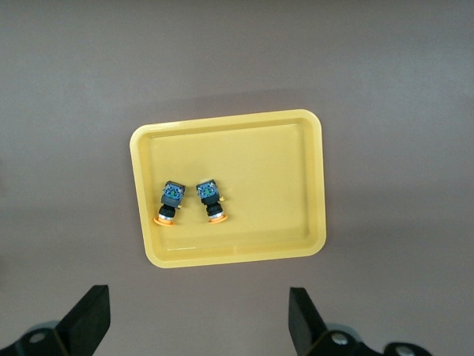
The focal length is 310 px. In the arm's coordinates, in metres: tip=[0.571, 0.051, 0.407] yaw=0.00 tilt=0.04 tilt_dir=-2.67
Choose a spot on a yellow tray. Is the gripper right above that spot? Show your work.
Yellow tray: pixel (262, 158)
Going straight down, the gripper lands at: (222, 186)
Offset right in the picture ≈ 0.074 m
Offset up in the picture ≈ 0.050 m
Picture right, in the arm's axes = (cos(yaw), sin(yaw)) = (cos(0.00), sin(0.00)) = (1.000, 0.000)
Picture up, in the arm's axes = (-sin(yaw), cos(yaw)) = (0.000, 1.000)
Move = offset right * picture right + offset up * picture up = 0.074 * (1.000, 0.000) + 0.050 * (0.000, 1.000) = (0.074, 0.050) m
New position = tip + move = (0.571, 0.051) + (0.074, 0.050) = (0.645, 0.101) m
Distance to move = sqrt(0.074^2 + 0.050^2) = 0.089 m
Lined up (within 0.02 m)? 0.089 >= 0.02, so no
